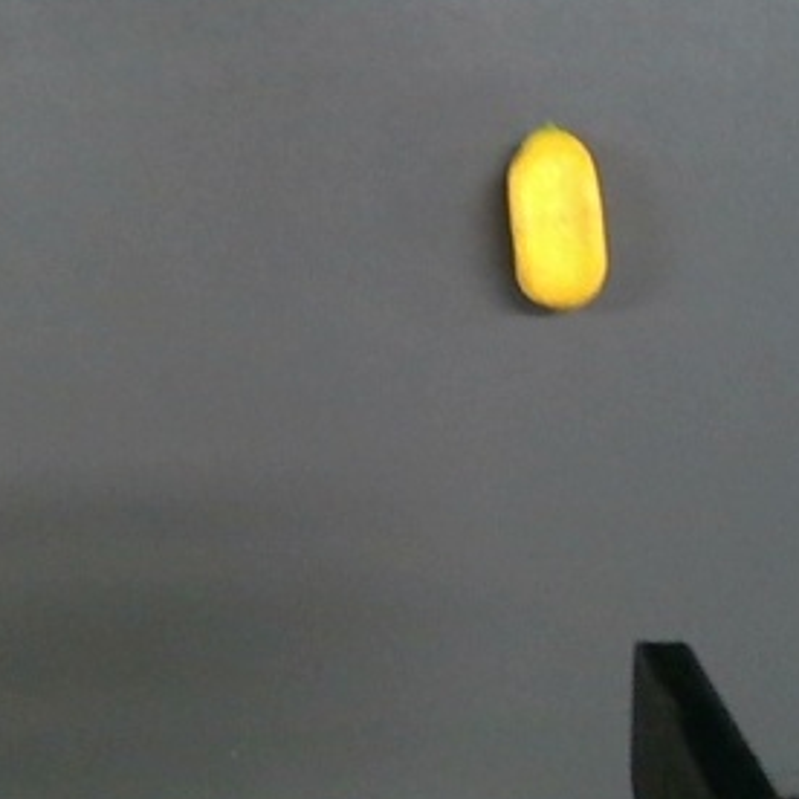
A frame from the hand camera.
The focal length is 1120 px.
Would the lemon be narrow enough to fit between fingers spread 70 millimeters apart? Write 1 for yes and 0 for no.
1
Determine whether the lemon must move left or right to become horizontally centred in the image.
Left.
